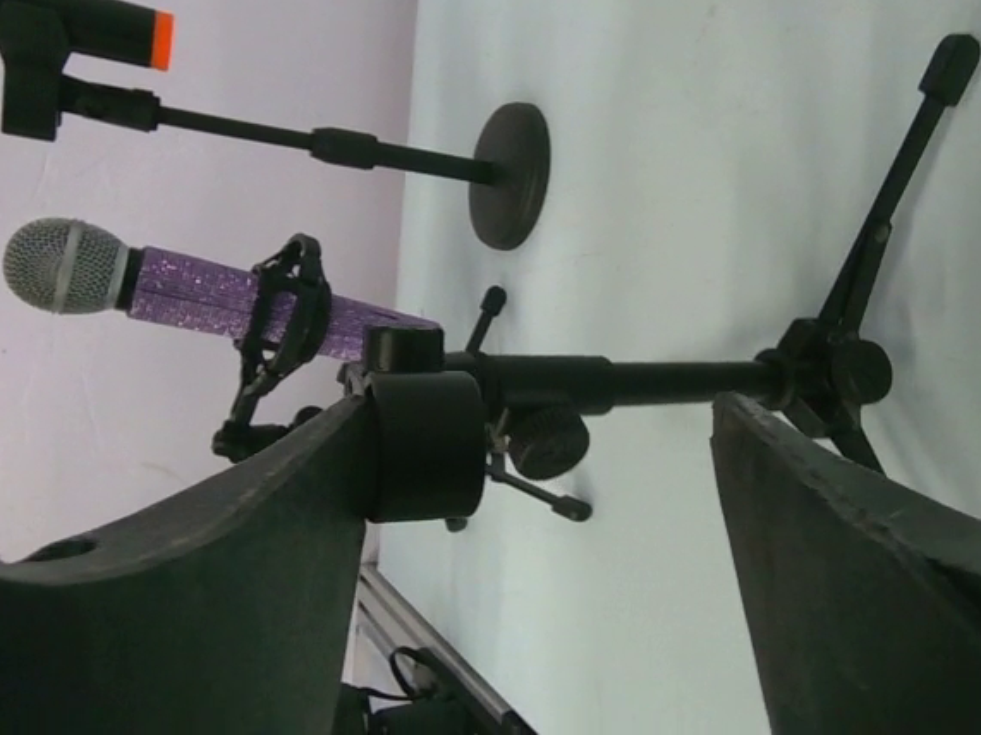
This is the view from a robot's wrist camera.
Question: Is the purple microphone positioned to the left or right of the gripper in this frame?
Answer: left

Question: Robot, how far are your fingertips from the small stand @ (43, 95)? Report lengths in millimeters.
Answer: 399

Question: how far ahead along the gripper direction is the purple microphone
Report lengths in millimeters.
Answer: 170

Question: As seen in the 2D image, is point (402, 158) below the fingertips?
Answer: no

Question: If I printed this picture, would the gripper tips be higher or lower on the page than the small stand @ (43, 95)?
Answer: lower

